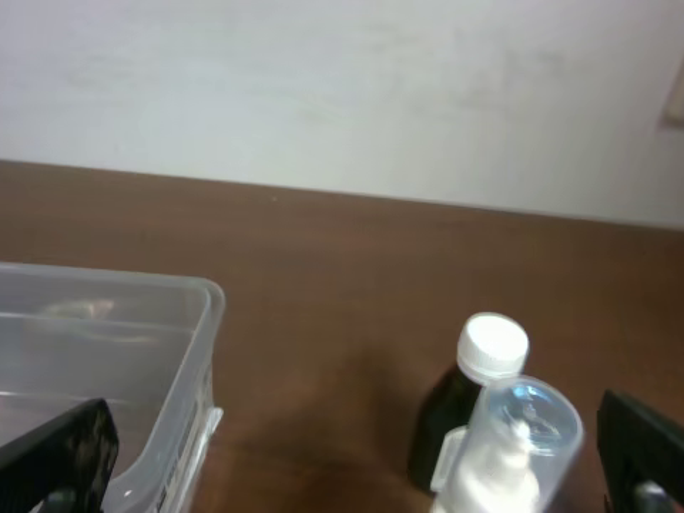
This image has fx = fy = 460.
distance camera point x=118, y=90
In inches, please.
23.0 inches.

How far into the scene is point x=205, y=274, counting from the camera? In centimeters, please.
43.9 centimeters.

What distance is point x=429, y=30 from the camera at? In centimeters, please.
52.3 centimeters.

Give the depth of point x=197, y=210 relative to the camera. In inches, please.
21.8 inches.

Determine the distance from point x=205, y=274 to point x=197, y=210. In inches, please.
5.6 inches.

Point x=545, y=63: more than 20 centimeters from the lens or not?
Yes.

